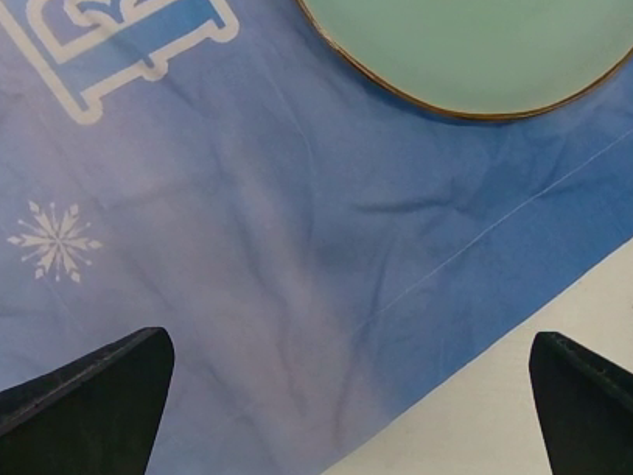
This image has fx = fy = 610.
Prompt: Can you see if the blue placemat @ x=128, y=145 is left of the fingertips? Reply YES or NO.
Response: YES

Prompt: Which way should the end effector shift to line up with the plate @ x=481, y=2, left or right?
Response: right

Prompt: What is the forward (approach-axis) distance from the jaw tips to the plate? [meters] Digits only.
Response: 0.18

Prompt: How far forward is the blue placemat, measured from the fingertips along where the gripper points? [meters] Digits only.
Response: 0.12

